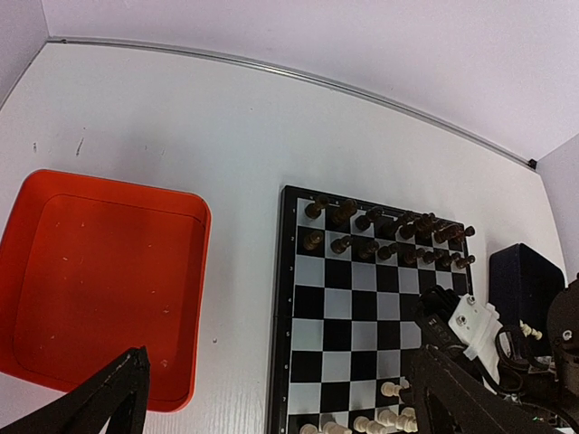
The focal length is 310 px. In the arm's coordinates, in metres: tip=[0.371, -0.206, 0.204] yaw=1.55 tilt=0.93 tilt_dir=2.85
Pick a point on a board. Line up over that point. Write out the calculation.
Board: at (346, 338)
Spot straight below the gripper: (210, 354)
Gap right in the picture ≈ 0.133 m
Gap up in the picture ≈ 0.017 m
Picture right, in the arm's axes = (cos(yaw), sin(yaw)) = (cos(1.55), sin(1.55)) = (0.021, 1.000)
Picture up, in the arm's axes = (-sin(yaw), cos(yaw)) = (-1.000, 0.021)
Move = gap right · picture right + gap up · picture up = 0.133 · (0.021, 1.000) + 0.017 · (-1.000, 0.021) = (-0.014, 0.133) m
Goal = tip + move = (0.371, -0.206) + (-0.014, 0.133) = (0.357, -0.073) m
Length of the move = √((-0.014)² + 0.133²) = 0.134 m
Already lined up (within 0.02 m)? 0.134 ≥ 0.02, so no
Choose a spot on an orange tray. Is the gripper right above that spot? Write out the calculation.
Orange tray: at (103, 257)
Spot straight below the gripper: (210, 354)
Gap right in the picture ≈ -0.113 m
Gap up in the picture ≈ 0.081 m
Picture right, in the arm's axes = (cos(yaw), sin(yaw)) = (cos(1.55), sin(1.55)) = (0.021, 1.000)
Picture up, in the arm's axes = (-sin(yaw), cos(yaw)) = (-1.000, 0.021)
Move = gap right · picture right + gap up · picture up = -0.113 · (0.021, 1.000) + 0.081 · (-1.000, 0.021) = (-0.083, -0.111) m
Goal = tip + move = (0.371, -0.206) + (-0.083, -0.111) = (0.288, -0.317) m
Length of the move = √((-0.083)² + (-0.111)²) = 0.139 m
Lined up (within 0.02 m)? 0.139 ≥ 0.02, so no
